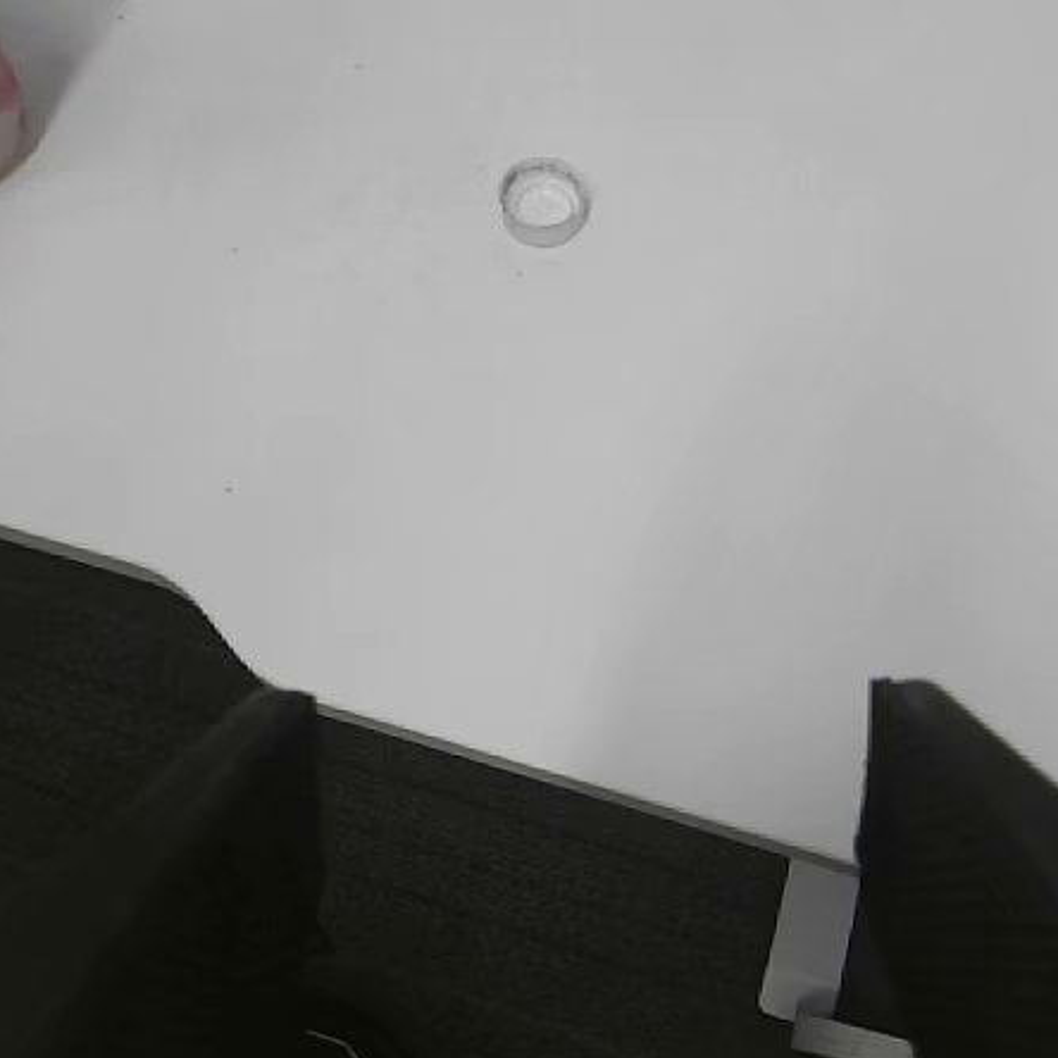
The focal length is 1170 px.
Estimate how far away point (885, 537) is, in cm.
36.4
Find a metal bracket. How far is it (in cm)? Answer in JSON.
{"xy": [816, 973], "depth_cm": 93.3}
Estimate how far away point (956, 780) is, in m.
0.096
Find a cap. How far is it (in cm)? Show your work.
Position in the image: (549, 201)
Edges: (499, 202), (589, 202)
Span in the image = 589 - 499 = 90 px
Actual span: about 3.2 cm
Distance = focal length * actual span / span in the image = 1170 * 3.2 / 90 = 41.6 cm
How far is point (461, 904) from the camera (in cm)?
101.3
